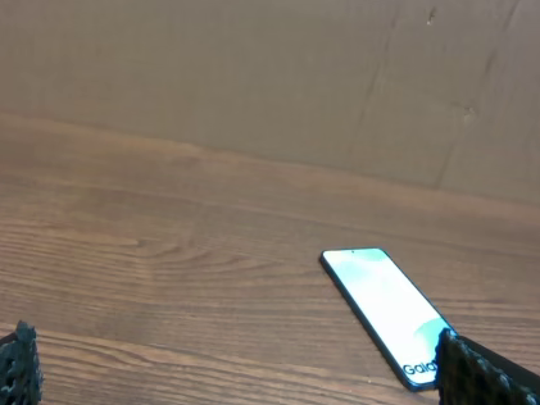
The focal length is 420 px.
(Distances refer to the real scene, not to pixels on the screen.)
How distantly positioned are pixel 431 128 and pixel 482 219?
0.146 meters

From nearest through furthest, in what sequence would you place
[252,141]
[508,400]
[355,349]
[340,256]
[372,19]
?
1. [508,400]
2. [355,349]
3. [340,256]
4. [372,19]
5. [252,141]

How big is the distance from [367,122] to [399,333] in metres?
0.349

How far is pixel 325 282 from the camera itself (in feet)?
1.296

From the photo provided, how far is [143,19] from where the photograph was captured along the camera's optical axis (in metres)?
0.542

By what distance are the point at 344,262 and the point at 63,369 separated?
0.265m

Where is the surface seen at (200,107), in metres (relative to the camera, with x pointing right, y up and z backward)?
(-0.101, 0.138, -0.596)

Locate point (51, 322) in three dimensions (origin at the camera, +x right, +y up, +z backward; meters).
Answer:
(-0.157, -0.086, -0.288)

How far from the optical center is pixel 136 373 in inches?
10.57

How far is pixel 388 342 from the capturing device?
33.5 cm

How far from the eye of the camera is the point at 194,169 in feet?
1.776

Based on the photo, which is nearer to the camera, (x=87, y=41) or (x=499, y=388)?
(x=499, y=388)

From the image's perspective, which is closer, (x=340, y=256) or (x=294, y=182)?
(x=340, y=256)

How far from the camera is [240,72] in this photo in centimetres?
57.6

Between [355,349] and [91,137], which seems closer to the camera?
[355,349]

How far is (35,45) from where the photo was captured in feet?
1.807

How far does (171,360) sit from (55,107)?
1.530 ft

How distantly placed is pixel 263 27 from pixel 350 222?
279mm

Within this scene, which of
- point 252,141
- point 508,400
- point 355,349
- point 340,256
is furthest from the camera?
point 252,141

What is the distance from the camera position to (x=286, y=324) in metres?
0.338

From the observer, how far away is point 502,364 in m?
0.077

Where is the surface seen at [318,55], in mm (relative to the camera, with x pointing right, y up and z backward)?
(65, 198, -569)

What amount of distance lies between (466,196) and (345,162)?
7.42 inches
